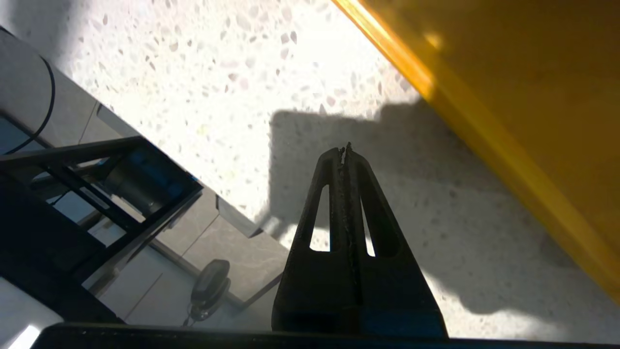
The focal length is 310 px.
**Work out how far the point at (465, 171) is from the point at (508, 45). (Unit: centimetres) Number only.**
4.4

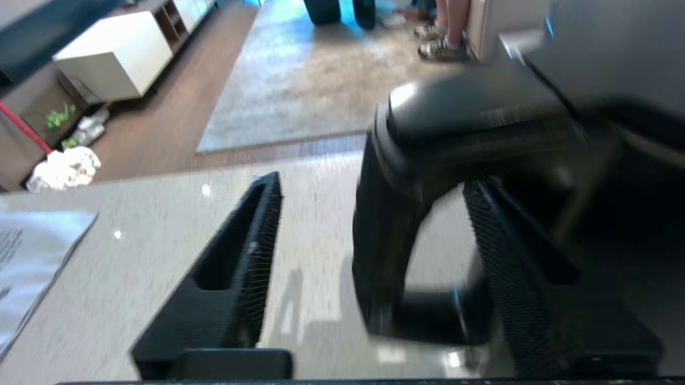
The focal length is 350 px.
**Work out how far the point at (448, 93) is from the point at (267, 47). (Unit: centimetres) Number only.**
284.6

